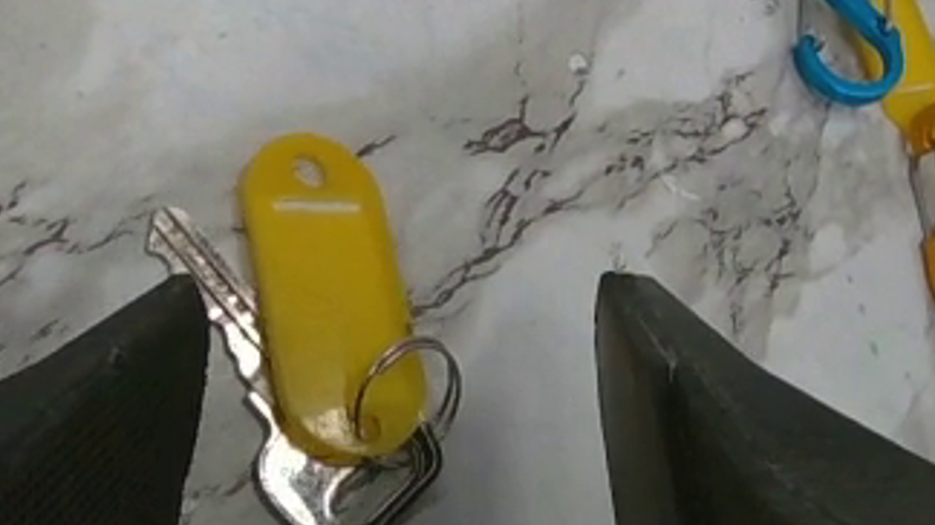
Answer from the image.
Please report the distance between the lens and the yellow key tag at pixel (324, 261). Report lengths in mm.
Maybe 160 mm.
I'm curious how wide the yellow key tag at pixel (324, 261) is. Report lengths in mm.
Around 21 mm, I'd say.
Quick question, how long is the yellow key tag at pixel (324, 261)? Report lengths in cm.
5 cm.
